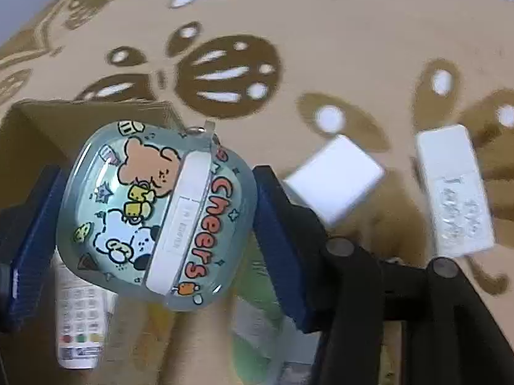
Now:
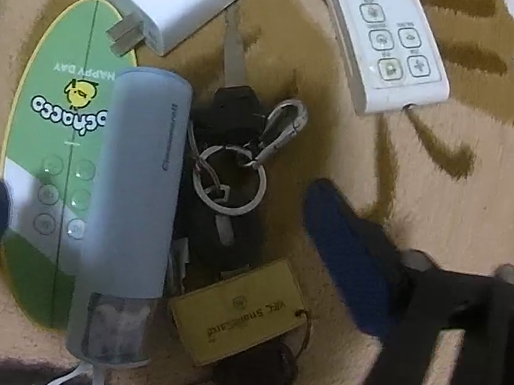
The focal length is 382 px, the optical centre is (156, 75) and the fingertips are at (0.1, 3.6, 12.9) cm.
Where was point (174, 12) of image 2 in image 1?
[336, 214]
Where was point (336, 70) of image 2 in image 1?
[424, 235]
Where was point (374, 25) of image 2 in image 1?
[449, 207]
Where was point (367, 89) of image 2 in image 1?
[439, 248]
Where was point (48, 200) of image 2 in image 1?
[258, 317]
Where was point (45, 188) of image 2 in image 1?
[257, 311]
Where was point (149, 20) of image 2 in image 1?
[322, 220]
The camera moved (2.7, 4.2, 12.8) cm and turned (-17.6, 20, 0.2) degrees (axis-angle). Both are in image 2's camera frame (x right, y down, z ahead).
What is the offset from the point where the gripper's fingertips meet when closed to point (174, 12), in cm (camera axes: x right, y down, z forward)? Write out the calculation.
In image 1: (336, 214)
Lens distortion: too large to triangulate
Depth by eye ≈ 15.0 cm
Right of the camera = (x − centre x) × depth ÷ focal length = (174 − 156) × 15.0 ÷ 382 = 0.7 cm
Down from the camera = (y − centre y) × depth ÷ focal length = (12 − 75) × 15.0 ÷ 382 = -2.5 cm
Offset = (right, down, depth) − fingertips = (0.7, -2.5, 15.0) − (0.1, 3.6, 12.9) = (0.6, -6.1, 2.1) cm
Would closing now pinch that exact spot? no
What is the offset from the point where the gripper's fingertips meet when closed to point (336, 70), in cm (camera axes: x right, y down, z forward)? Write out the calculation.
In image 1: (424, 235)
Lens distortion: too large to triangulate
Depth by eye ≈ 15.9 cm
Right of the camera ≈ 8.2 cm
Down from the camera ≈ -0.2 cm
Offset = (right, down, depth) − fingertips = (8.2, -0.2, 15.9) − (0.1, 3.6, 12.9) = (8.1, -3.8, 3.0) cm
Would closing now pinch that exact spot? no
